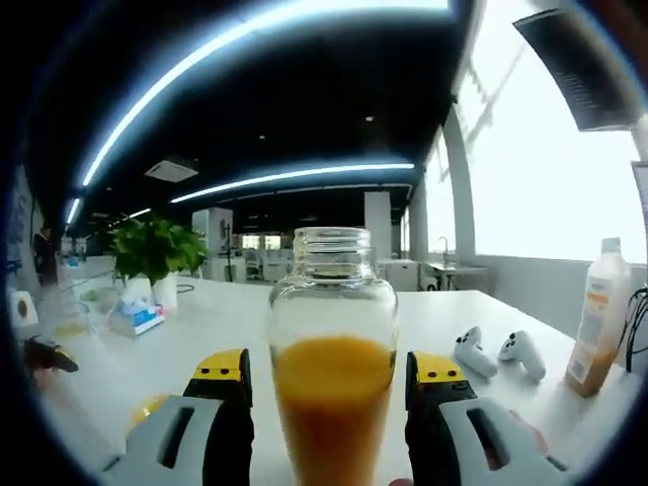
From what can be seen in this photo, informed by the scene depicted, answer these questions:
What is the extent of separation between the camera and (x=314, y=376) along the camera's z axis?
3.13 inches

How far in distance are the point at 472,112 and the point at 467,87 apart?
287mm

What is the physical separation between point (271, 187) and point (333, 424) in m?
5.285

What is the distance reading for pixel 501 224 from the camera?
1.248 metres

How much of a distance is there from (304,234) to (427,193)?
4.128m

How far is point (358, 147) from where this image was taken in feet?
11.494

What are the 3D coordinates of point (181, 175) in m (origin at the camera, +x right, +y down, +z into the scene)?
(-3.082, -1.493, 3.371)

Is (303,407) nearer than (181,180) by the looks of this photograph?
Yes

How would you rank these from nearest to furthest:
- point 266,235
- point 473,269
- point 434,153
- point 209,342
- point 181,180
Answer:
point 209,342 → point 473,269 → point 434,153 → point 181,180 → point 266,235

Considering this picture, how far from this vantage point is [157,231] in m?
0.471

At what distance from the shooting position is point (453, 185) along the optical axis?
2.304 metres

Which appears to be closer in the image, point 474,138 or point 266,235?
point 474,138

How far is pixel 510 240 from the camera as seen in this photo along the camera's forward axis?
1120 millimetres

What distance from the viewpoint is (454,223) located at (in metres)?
2.364

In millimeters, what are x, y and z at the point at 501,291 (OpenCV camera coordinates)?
(1249, 312, 1214)

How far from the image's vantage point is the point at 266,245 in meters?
4.946

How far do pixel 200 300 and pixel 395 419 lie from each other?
2.635 feet

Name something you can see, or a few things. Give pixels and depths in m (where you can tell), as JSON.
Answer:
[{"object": "tissue box", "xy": [134, 314]}, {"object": "plastic bottle", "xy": [592, 334]}, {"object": "plant", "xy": [152, 265], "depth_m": 0.461}]
